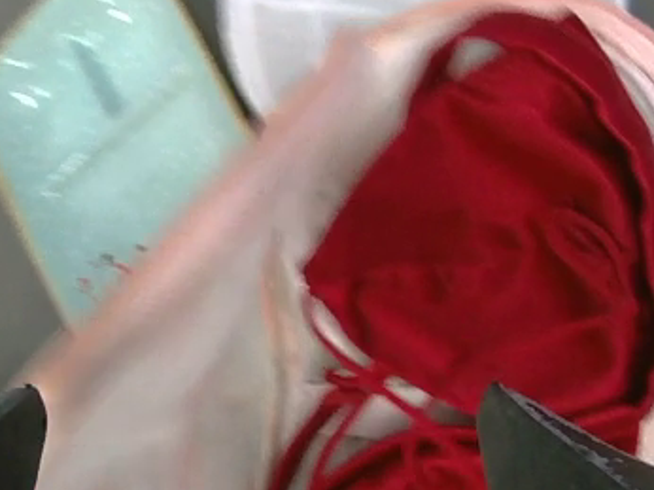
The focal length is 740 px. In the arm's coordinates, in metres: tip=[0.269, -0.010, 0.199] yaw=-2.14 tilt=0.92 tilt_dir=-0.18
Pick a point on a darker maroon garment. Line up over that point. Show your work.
Darker maroon garment: at (499, 250)
Going straight down, the gripper lands at: (438, 338)
Offset right in the image ~ 0.021 m
Offset up in the image ~ 0.034 m
Image right, in the arm's axes = (cos(yaw), sin(yaw)) = (cos(-2.14), sin(-2.14)) = (-0.539, -0.842)
Image up, in the arm's axes = (-sin(yaw), cos(yaw)) = (0.842, -0.539)
Move = offset right * image right + offset up * image up = 0.021 * (-0.539, -0.842) + 0.034 * (0.842, -0.539) = (0.017, -0.036) m
New position = tip + move = (0.269, -0.010) + (0.017, -0.036) = (0.286, -0.046) m
Distance to move = sqrt(0.017**2 + (-0.036)**2) = 0.040 m
Lined up to begin with (within 0.02 m)? 0.040 >= 0.02, so no
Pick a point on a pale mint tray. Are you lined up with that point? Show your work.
Pale mint tray: at (110, 118)
Going straight down, the gripper lands at: (438, 338)
Offset right in the image ~ -0.174 m
Offset up in the image ~ 0.101 m
Image right, in the arm's axes = (cos(yaw), sin(yaw)) = (cos(-2.14), sin(-2.14)) = (-0.539, -0.842)
Image up, in the arm's axes = (-sin(yaw), cos(yaw)) = (0.842, -0.539)
Move = offset right * image right + offset up * image up = -0.174 * (-0.539, -0.842) + 0.101 * (0.842, -0.539) = (0.179, 0.092) m
New position = tip + move = (0.269, -0.010) + (0.179, 0.092) = (0.448, 0.082) m
Distance to move = sqrt(0.179**2 + 0.092**2) = 0.201 m
Lined up (within 0.02 m)? 0.201 >= 0.02, so no
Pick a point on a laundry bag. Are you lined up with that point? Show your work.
Laundry bag: at (186, 386)
Going straight down, the gripper lands at: (438, 338)
Offset right in the image ~ -0.081 m
Offset up in the image ~ -0.018 m
Image right, in the arm's axes = (cos(yaw), sin(yaw)) = (cos(-2.14), sin(-2.14)) = (-0.539, -0.842)
Image up, in the arm's axes = (-sin(yaw), cos(yaw)) = (0.842, -0.539)
Move = offset right * image right + offset up * image up = -0.081 * (-0.539, -0.842) + (-0.018) * (0.842, -0.539) = (0.029, 0.078) m
New position = tip + move = (0.269, -0.010) + (0.029, 0.078) = (0.298, 0.068) m
Distance to move = sqrt(0.029**2 + 0.078**2) = 0.083 m
Lined up (within 0.02 m)? 0.083 >= 0.02, so no
